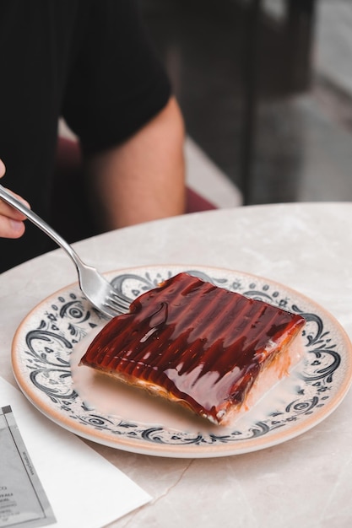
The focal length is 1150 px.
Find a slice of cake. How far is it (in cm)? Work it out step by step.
Position in the image: (200, 346)
Endpoints: (92, 342), (301, 351)
Size in the image = √((301 - 92)² + (351 - 342)²) = 209 px
Real size ≈ 12.5 cm
Distance from the camera = focal length × real size / size in the image = 1150 × 12.5 / 209 = 68.8 cm
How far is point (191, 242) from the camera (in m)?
0.87
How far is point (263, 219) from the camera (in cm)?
89.9
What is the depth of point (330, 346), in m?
0.71
